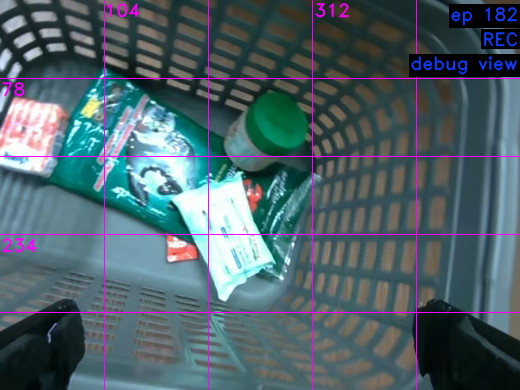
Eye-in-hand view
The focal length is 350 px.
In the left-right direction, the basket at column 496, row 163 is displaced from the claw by 16.3 cm right.
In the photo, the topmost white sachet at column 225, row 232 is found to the left of the gripper.
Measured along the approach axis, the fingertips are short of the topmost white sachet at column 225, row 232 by 25.3 cm.
